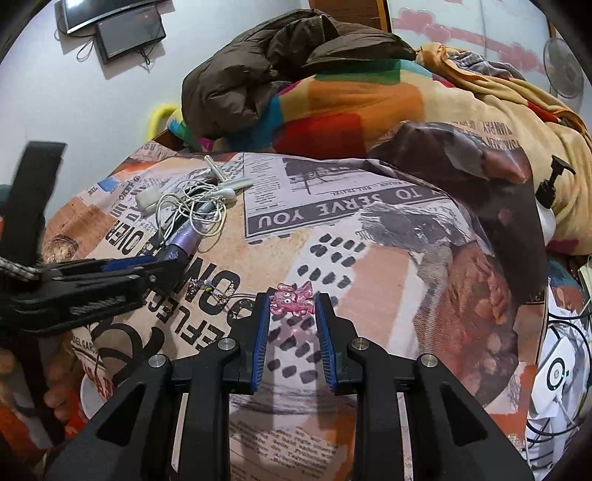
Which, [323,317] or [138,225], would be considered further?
[138,225]

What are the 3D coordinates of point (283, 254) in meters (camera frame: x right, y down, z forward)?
(-0.005, 0.007, 0.189)

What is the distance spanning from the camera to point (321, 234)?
0.637 ft

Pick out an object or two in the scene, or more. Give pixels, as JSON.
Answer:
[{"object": "small pink translucent plastic charm", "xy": [291, 294]}]

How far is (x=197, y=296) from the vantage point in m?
0.179

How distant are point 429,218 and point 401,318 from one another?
0.332 ft

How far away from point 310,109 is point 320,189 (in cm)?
19.3

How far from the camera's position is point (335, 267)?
0.557 feet

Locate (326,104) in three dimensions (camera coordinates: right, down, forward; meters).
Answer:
(0.061, -0.227, 0.315)

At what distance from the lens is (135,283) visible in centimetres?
10.4

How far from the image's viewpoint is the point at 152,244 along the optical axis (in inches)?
9.45

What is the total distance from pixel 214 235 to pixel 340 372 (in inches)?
7.40

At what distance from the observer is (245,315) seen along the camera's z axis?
0.525ft

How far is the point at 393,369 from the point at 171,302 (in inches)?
7.18

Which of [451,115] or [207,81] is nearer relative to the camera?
[451,115]

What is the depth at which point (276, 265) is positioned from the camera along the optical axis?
0.183 metres

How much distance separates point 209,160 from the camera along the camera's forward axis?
0.296 meters

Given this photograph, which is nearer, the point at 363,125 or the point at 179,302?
the point at 179,302
